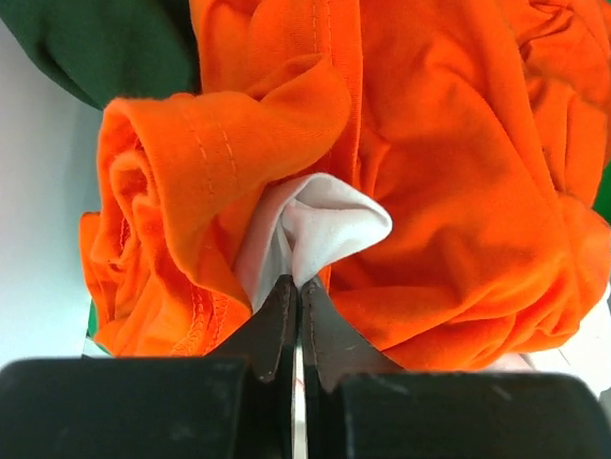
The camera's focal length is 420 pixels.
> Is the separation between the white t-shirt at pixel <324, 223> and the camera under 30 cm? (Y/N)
Y
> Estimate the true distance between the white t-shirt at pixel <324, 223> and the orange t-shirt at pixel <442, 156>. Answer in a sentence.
It comes to 6 cm.
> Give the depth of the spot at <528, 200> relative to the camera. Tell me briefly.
Depth: 14 cm.
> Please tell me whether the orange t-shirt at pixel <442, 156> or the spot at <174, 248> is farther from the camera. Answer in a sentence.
I think the orange t-shirt at pixel <442, 156>.
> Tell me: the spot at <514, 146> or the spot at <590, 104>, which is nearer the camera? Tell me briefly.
the spot at <514, 146>
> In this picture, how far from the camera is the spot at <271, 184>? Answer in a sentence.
I'd say 13 cm.
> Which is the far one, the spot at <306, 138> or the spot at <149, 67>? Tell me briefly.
The spot at <149, 67>, by depth.
